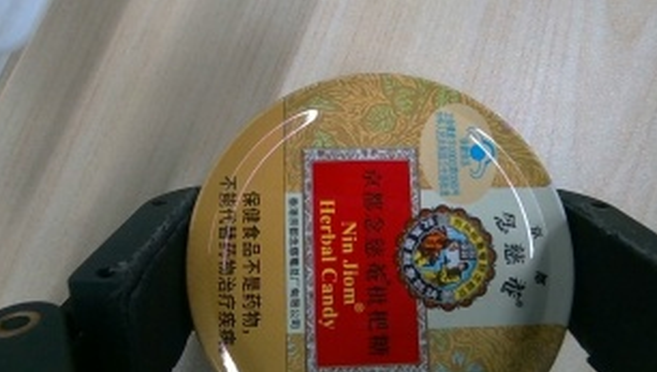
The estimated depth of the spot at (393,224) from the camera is 3.1 in.
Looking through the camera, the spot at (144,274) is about 2.7 in away.
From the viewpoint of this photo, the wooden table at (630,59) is 4.7 in away.
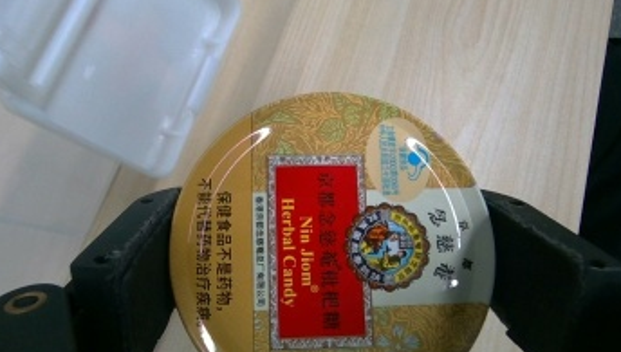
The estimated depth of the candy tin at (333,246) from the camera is 3.1 in.
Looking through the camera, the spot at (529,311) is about 3.1 in away.
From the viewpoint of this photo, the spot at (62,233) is 6.4 in away.
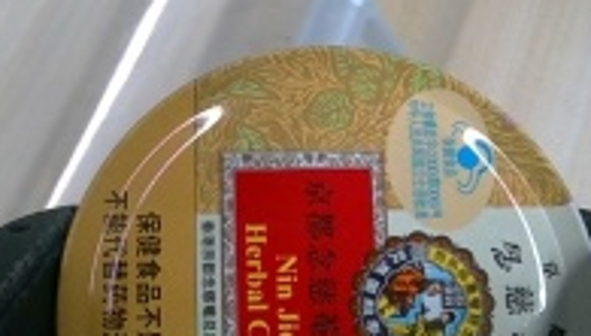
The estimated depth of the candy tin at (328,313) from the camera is 3.1 in.
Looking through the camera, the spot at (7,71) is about 9.8 in away.
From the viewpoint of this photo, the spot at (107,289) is 3.1 in away.
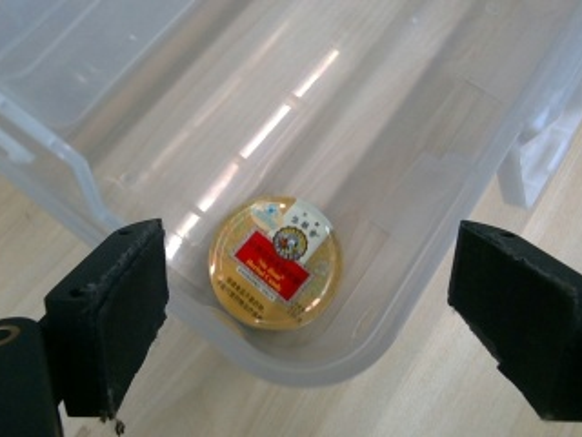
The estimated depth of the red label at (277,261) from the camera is 7.9 in.
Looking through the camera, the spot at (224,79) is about 10.3 in away.
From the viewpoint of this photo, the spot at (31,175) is 9.3 in away.
